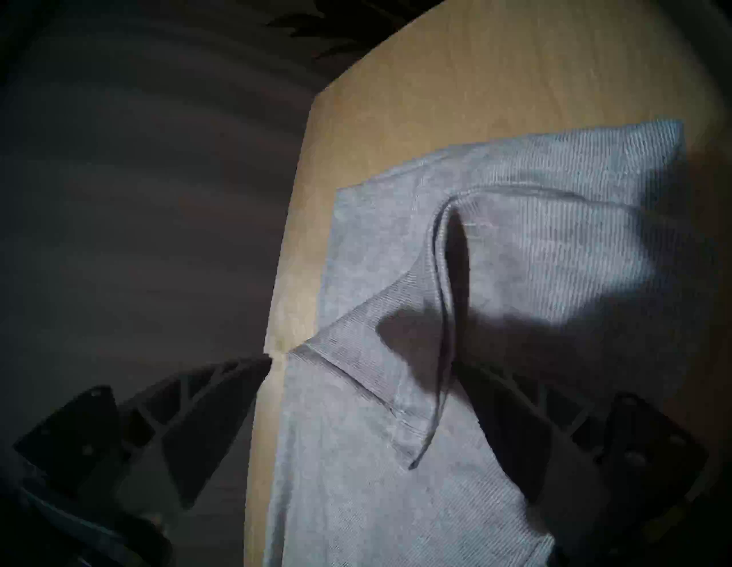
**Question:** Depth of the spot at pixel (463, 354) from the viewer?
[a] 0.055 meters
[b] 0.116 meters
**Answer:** [b]

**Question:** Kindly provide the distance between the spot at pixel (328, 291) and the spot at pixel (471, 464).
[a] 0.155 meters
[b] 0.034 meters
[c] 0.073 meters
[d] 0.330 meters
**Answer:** [a]

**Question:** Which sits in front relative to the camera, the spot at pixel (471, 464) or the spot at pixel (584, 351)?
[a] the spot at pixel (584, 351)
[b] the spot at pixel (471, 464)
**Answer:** [a]

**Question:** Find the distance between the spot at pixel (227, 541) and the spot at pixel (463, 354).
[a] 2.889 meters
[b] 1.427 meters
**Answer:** [b]

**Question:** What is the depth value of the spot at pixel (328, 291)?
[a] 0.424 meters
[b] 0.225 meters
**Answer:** [b]

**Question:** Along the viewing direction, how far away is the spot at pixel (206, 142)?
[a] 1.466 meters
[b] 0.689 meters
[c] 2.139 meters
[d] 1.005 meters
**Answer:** [b]

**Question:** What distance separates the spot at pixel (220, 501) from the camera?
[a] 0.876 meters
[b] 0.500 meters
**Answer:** [a]

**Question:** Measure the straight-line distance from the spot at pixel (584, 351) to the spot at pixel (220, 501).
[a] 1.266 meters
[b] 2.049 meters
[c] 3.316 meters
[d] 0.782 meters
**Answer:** [a]

